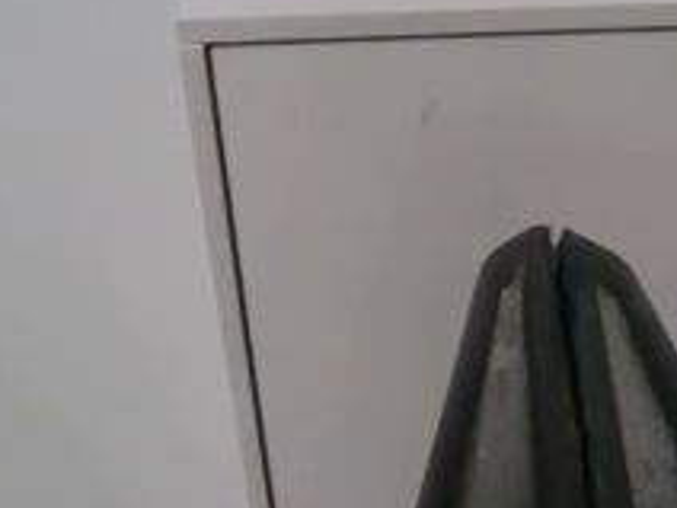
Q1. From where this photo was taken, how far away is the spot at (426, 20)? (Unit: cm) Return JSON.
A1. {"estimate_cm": 41.4}

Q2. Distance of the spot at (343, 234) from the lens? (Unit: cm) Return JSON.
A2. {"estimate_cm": 46.6}

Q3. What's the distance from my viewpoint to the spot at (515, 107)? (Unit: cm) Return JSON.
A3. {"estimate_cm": 43.8}

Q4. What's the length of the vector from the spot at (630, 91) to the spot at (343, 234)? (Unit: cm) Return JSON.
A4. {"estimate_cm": 13.8}

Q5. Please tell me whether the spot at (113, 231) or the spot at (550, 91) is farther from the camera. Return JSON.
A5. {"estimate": "spot at (113, 231)"}

